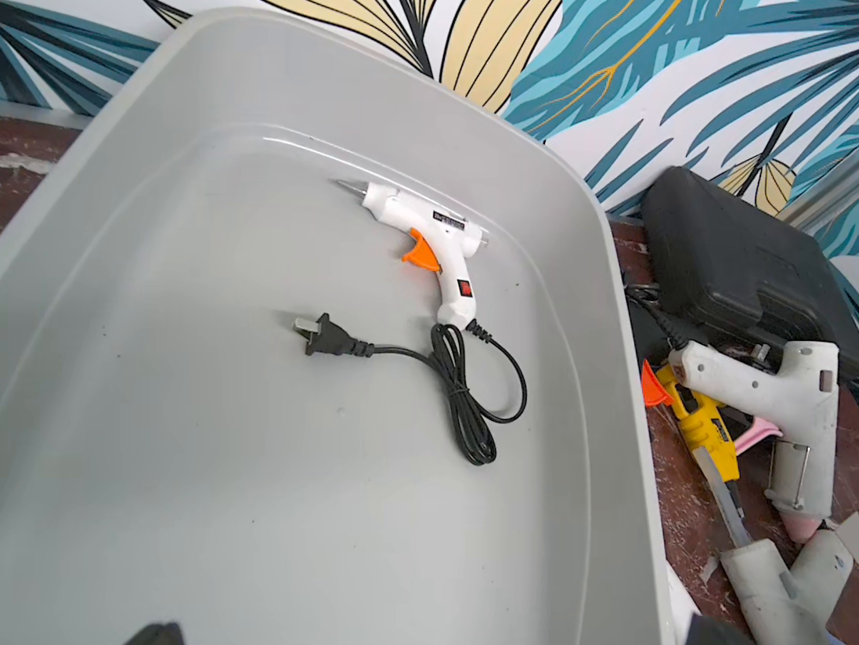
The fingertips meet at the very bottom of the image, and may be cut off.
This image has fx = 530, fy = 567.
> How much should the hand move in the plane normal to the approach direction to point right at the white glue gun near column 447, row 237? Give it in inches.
right: 0.5; down: 1.2
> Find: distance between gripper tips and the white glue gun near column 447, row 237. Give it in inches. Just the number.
14.0
